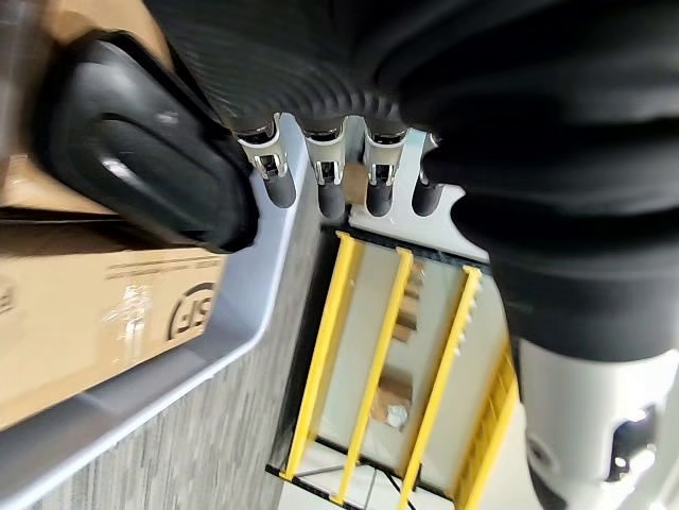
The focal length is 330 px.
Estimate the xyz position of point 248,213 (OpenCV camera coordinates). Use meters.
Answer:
(-0.116, -0.073, 0.395)

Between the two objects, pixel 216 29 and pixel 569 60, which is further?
pixel 216 29

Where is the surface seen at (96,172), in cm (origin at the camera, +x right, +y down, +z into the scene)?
(-17.6, -7.1, 23.4)

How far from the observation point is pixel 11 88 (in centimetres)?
19.2

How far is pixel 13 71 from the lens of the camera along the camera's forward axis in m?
0.191

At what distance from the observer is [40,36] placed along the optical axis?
0.196 meters

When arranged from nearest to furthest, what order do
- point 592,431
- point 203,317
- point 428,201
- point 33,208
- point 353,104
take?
point 592,431, point 353,104, point 428,201, point 33,208, point 203,317

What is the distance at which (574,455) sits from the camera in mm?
66

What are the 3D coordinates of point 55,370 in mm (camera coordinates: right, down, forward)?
(-213, 71, 244)

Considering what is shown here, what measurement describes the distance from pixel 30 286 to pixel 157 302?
0.107 metres

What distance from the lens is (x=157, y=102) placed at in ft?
0.874

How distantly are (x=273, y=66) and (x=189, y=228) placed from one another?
0.920 ft

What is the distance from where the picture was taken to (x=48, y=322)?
22.9 centimetres

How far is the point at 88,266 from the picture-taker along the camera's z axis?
0.244 m

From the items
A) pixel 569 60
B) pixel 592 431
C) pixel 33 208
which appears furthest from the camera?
pixel 33 208

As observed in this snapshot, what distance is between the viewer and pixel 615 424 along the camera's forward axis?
0.198ft

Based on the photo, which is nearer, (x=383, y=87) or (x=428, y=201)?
(x=383, y=87)

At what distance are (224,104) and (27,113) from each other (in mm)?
203

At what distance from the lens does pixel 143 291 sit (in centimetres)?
29.6

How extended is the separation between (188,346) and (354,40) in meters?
0.404

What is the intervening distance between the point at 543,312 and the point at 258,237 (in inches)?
15.70

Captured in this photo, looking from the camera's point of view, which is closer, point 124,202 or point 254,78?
point 254,78
